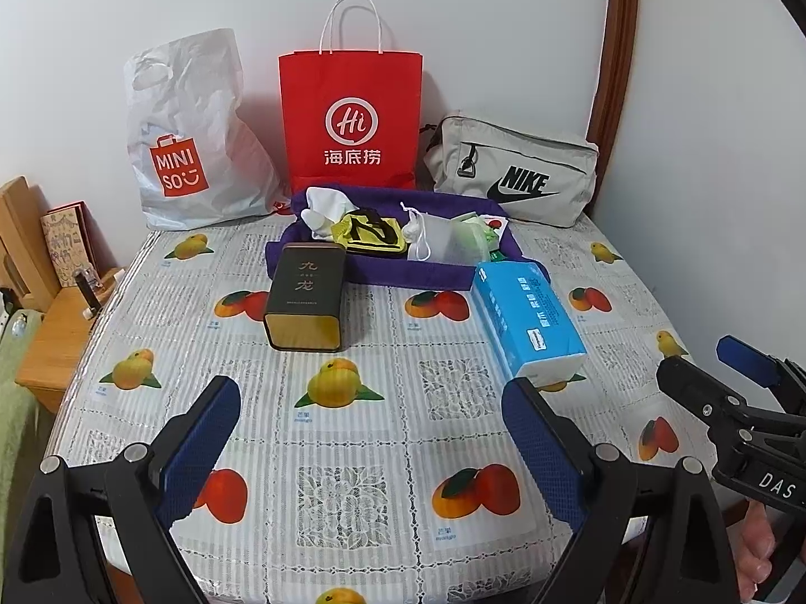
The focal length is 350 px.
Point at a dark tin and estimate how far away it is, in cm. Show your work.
Position in the image: (307, 300)
Endpoints: (268, 295), (342, 298)
Apparent size = sqrt((342 - 268)^2 + (298 - 295)^2) = 74 px
True size ≈ 7.8 cm
Distance = focal length * true size / apparent size = 350 * 7.8 / 74 = 36.9 cm
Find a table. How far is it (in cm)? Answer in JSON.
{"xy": [355, 457], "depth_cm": 28.5}
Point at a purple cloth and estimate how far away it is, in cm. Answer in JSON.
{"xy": [377, 271], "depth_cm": 44.8}
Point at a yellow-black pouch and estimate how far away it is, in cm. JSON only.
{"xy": [372, 232], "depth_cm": 48.5}
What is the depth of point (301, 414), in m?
0.314
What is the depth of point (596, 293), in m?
0.461
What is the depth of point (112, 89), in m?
0.480
